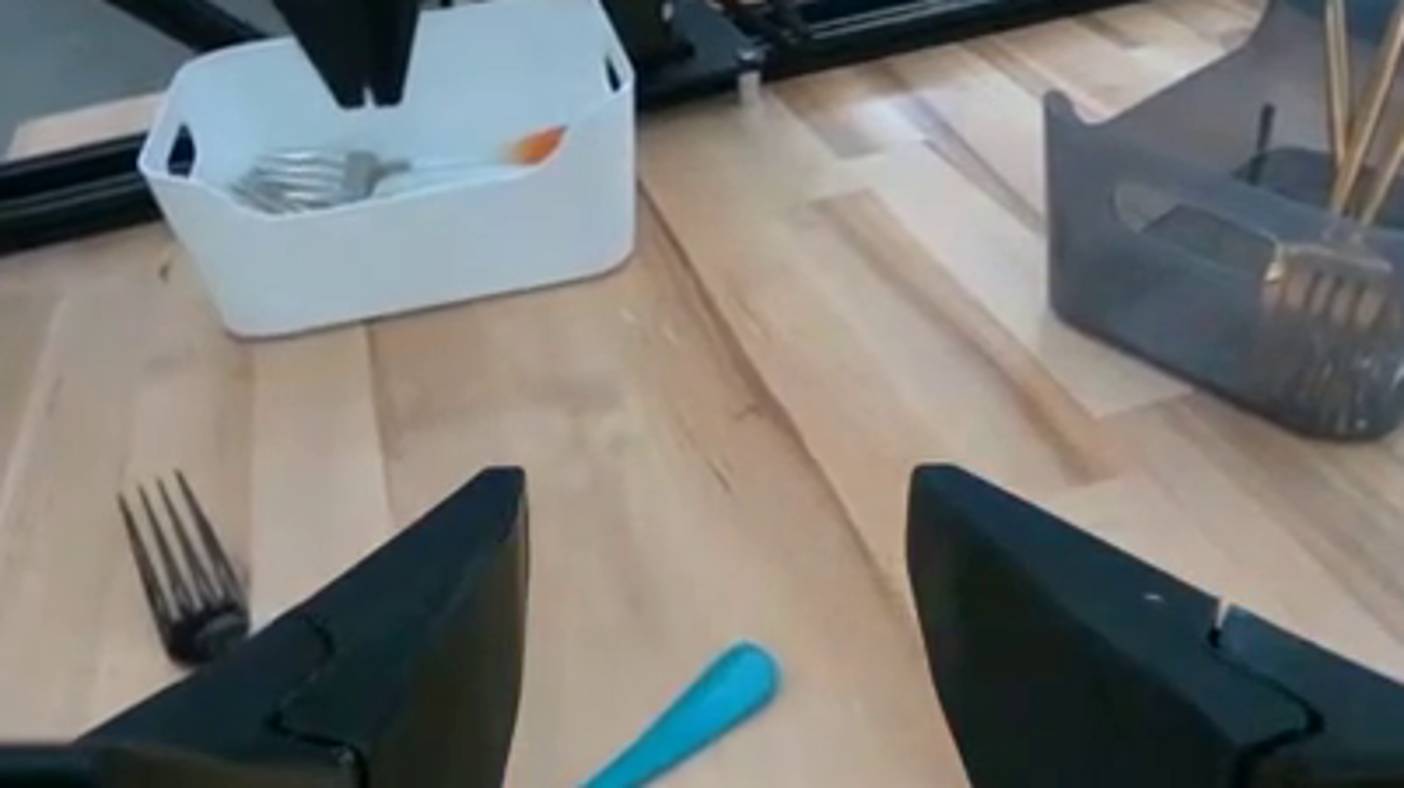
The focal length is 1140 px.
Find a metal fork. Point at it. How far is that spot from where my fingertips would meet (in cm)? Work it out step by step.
Where the fingertips would meet: at (738, 504), depth ~ 10.9 cm
Metal fork: at (197, 600), depth ~ 34.6 cm
Forward = object depth - fingertip depth = 34.6 - 10.9 = 23.7 cm
Right of the fingertips ~ -14.2 cm
Down from the fingertips ~ 7.0 cm
Distance = sqrt(forward**2 + right**2 + down**2) = sqrt(23.7**2 + (-14.2)**2 + 7.0**2) = 28.5 cm
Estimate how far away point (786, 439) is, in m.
0.38
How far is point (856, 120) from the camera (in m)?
0.57
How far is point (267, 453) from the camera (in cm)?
40.7
